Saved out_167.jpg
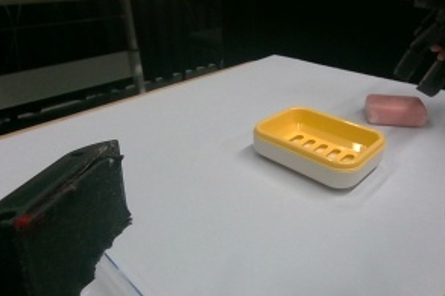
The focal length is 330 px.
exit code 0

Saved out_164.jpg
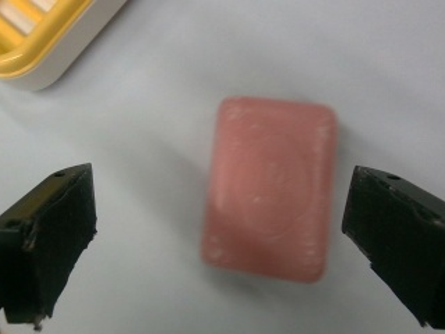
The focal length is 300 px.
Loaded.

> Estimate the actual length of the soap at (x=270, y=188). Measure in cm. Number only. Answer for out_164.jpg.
7.5
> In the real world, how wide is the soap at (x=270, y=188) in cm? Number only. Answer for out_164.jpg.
5.1
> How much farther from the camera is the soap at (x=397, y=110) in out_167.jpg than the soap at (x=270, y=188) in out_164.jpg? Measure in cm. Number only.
32.0
